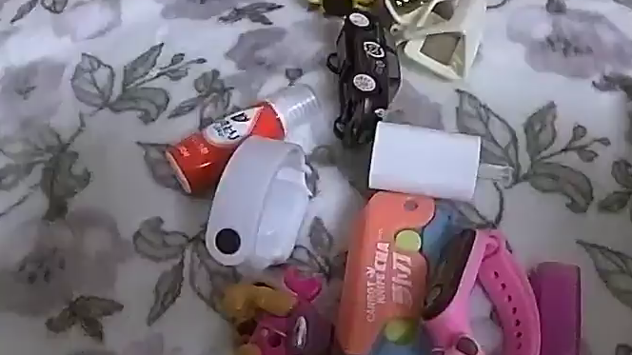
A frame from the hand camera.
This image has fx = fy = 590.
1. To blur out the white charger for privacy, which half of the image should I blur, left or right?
right
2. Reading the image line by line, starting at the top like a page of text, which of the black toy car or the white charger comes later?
the white charger
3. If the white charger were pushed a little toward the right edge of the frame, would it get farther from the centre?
yes
